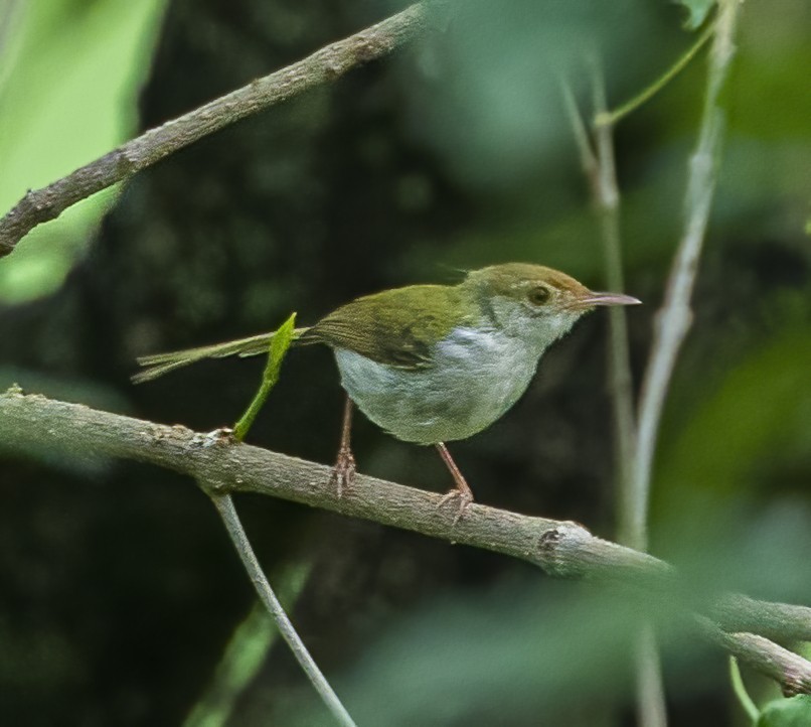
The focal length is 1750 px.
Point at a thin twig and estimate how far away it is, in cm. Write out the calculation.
Location: (617, 316)
Endpoints: (597, 66), (633, 546)
Span in the image = √((633 − 597)² + (546 − 66)²) = 481 px
True span ≈ 10.8 cm
Depth = focal length × true span / span in the image = 1750 × 10.8 / 481 = 39.3 cm
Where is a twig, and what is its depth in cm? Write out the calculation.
Location: (276, 606)
Endpoints: (207, 483), (344, 725)
Span in the image = √((344 − 207)² + (725 − 483)²) = 278 px
True span ≈ 5.6 cm
Depth = focal length × true span / span in the image = 1750 × 5.6 / 278 = 35.3 cm
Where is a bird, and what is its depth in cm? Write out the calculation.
Location: (431, 355)
Endpoints: (133, 380), (636, 303)
Span in the image = √((636 − 133)² + (380 − 303)²) = 509 px
True span ≈ 12.2 cm
Depth = focal length × true span / span in the image = 1750 × 12.2 / 509 = 41.9 cm
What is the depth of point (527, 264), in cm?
36.6
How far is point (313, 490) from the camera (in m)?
0.373
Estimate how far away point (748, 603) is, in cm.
29.9
